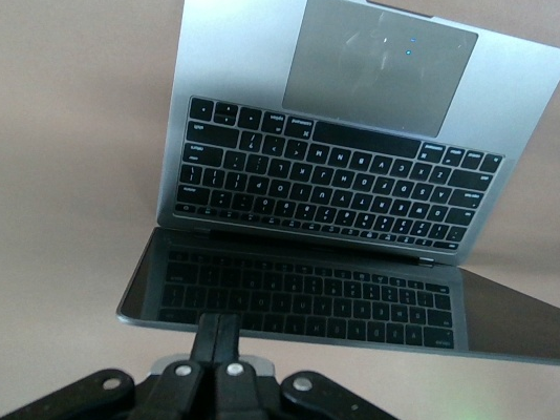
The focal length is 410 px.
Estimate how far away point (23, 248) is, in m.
0.357
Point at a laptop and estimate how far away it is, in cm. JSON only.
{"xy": [349, 132], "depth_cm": 32.7}
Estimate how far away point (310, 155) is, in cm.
33.3
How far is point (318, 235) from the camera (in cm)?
36.9
